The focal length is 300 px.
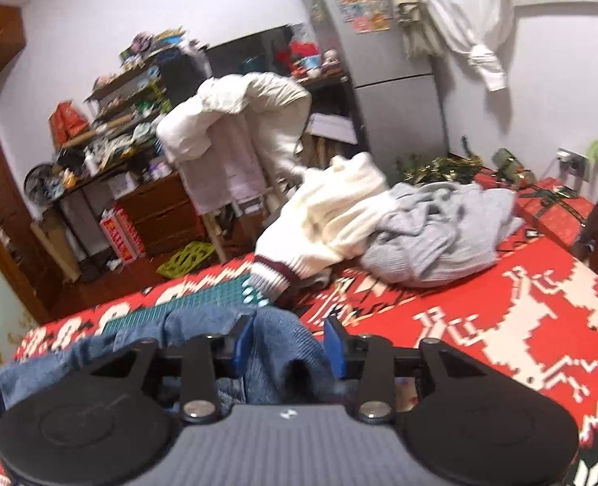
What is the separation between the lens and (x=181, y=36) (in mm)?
1493

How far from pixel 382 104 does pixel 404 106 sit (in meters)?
0.137

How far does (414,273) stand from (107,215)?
7.163 ft

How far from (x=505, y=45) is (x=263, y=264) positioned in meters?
1.378

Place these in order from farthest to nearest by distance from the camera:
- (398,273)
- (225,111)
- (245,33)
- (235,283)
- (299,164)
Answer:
1. (245,33)
2. (299,164)
3. (225,111)
4. (235,283)
5. (398,273)

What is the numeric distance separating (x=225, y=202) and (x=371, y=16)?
125.6 cm

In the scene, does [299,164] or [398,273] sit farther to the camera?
[299,164]

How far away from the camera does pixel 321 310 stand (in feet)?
1.034

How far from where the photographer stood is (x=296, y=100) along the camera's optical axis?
0.906 metres

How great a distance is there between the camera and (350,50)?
1.319 metres

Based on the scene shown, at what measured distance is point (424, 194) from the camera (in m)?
0.355

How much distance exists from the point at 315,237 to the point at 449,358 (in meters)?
0.297

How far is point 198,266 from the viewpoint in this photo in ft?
4.925

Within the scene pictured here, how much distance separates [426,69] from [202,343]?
1825 millimetres

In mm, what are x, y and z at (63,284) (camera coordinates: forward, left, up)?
(2104, 2148, -368)

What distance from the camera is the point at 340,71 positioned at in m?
1.442

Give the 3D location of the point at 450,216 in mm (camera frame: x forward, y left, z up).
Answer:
(280, -156, 28)

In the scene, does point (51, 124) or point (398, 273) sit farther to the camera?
point (51, 124)

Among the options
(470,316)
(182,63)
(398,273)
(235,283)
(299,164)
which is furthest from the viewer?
(182,63)

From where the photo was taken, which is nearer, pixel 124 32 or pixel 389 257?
pixel 389 257

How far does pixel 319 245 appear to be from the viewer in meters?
0.350

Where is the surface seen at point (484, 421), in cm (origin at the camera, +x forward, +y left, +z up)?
(4.3, -3.8, -3.5)

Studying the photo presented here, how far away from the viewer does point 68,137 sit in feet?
5.142
